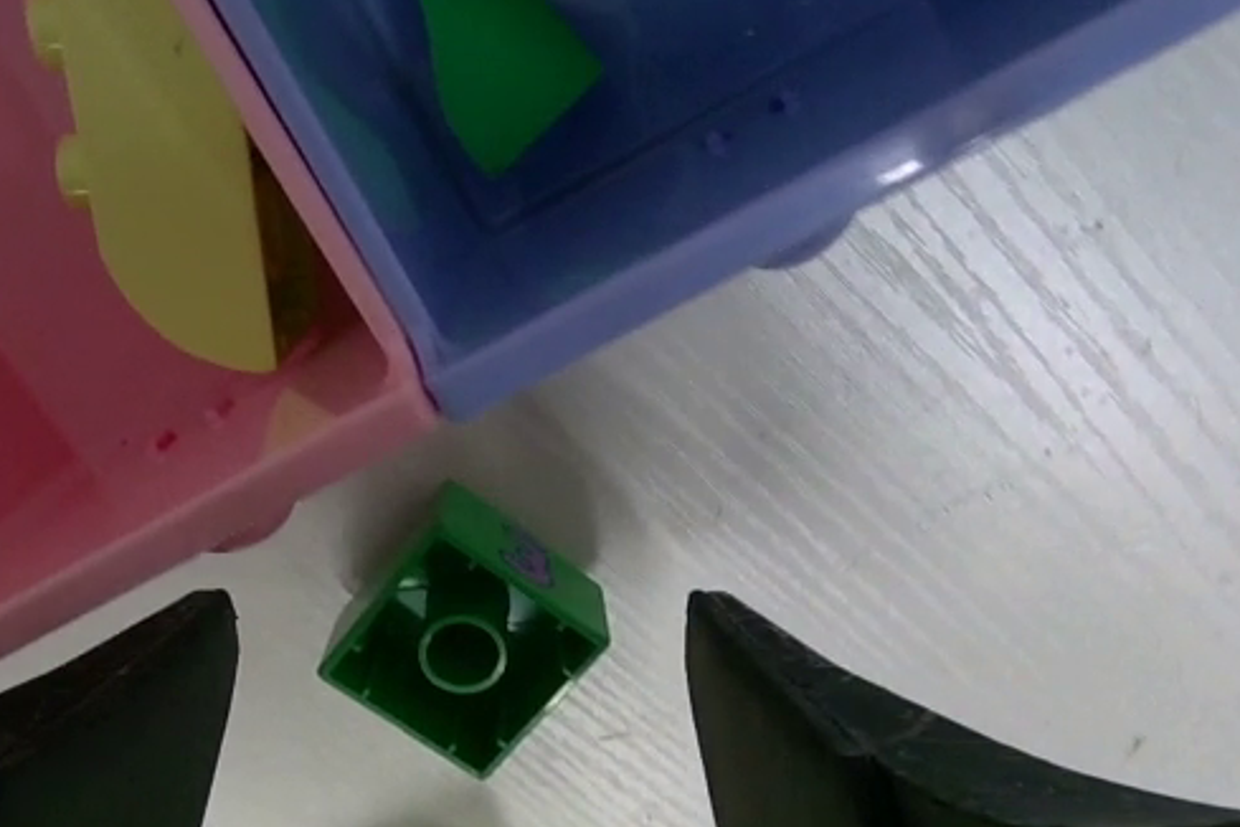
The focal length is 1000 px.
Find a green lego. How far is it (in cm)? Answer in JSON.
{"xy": [480, 625], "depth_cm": 14.4}
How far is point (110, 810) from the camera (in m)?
0.106
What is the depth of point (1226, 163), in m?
0.138
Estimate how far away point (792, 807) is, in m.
0.099
